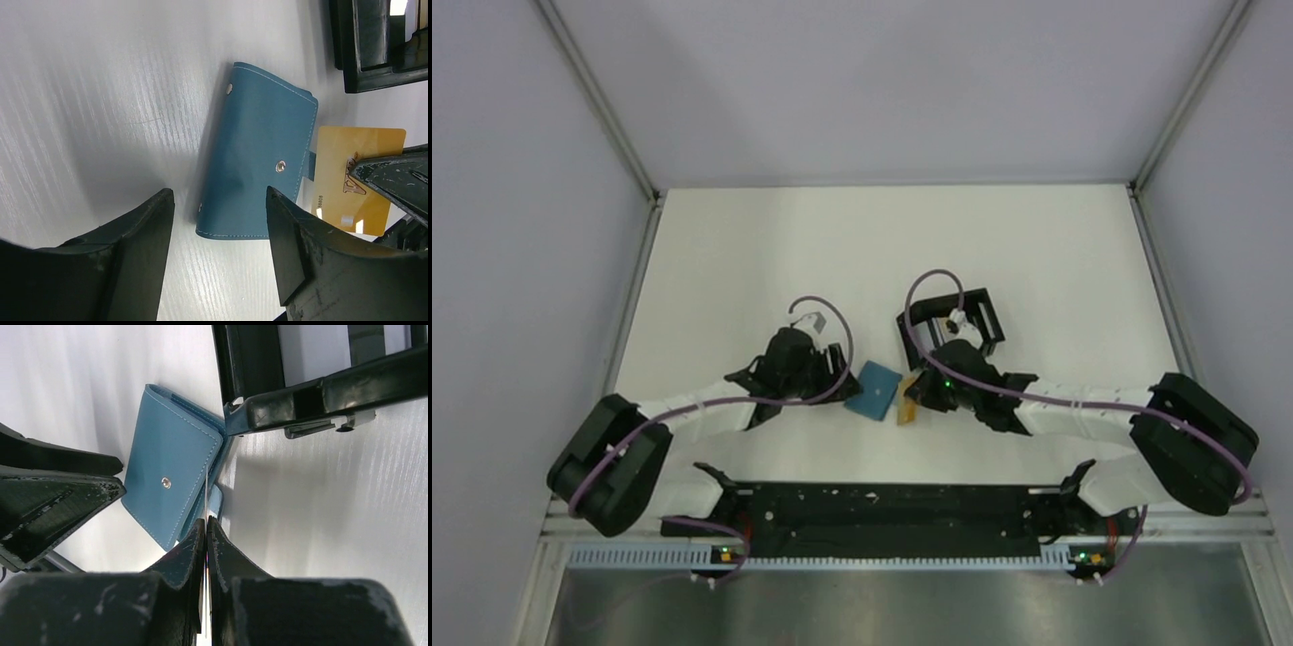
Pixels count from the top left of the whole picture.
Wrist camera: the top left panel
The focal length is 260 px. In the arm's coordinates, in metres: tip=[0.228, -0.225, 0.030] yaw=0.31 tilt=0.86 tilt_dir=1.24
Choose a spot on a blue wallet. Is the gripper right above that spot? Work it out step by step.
Blue wallet: at (261, 148)
Spot straight below the gripper: (210, 189)
Gap right in the picture ≈ 0.033 m
Gap up in the picture ≈ 0.023 m
Picture right, in the arm's axes = (cos(yaw), sin(yaw)) = (cos(0.31), sin(0.31)) = (0.952, 0.305)
Picture up, in the arm's axes = (-sin(yaw), cos(yaw)) = (-0.305, 0.952)
Move = gap right × picture right + gap up × picture up = 0.033 × (0.952, 0.305) + 0.023 × (-0.305, 0.952) = (0.024, 0.032) m
New position = tip + move = (0.228, -0.225) + (0.024, 0.032) = (0.252, -0.193) m
Distance to move = √(0.024² + 0.032²) = 0.040 m
Lined up (within 0.02 m)? 0.040 ≥ 0.02, so no
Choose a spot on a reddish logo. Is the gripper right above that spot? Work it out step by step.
Reddish logo: at (351, 185)
Spot straight below the gripper: (210, 189)
Gap right in the picture ≈ 0.101 m
Gap up in the picture ≈ -0.008 m
Picture right, in the arm's axes = (cos(yaw), sin(yaw)) = (cos(0.31), sin(0.31)) = (0.952, 0.305)
Picture up, in the arm's axes = (-sin(yaw), cos(yaw)) = (-0.305, 0.952)
Move = gap right × picture right + gap up × picture up = 0.101 × (0.952, 0.305) + (-0.008) × (-0.305, 0.952) = (0.099, 0.023) m
New position = tip + move = (0.228, -0.225) + (0.099, 0.023) = (0.327, -0.202) m
Distance to move = √(0.099² + 0.023²) = 0.102 m
Lined up (within 0.02 m)? 0.102 ≥ 0.02, so no
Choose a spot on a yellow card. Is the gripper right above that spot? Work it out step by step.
Yellow card: at (338, 157)
Spot straight below the gripper: (210, 189)
Gap right in the picture ≈ 0.096 m
Gap up in the picture ≈ 0.012 m
Picture right, in the arm's axes = (cos(yaw), sin(yaw)) = (cos(0.31), sin(0.31)) = (0.952, 0.305)
Picture up, in the arm's axes = (-sin(yaw), cos(yaw)) = (-0.305, 0.952)
Move = gap right × picture right + gap up × picture up = 0.096 × (0.952, 0.305) + 0.012 × (-0.305, 0.952) = (0.088, 0.041) m
New position = tip + move = (0.228, -0.225) + (0.088, 0.041) = (0.316, -0.184) m
Distance to move = √(0.088² + 0.041²) = 0.097 m
Lined up (within 0.02 m)? 0.097 ≥ 0.02, so no
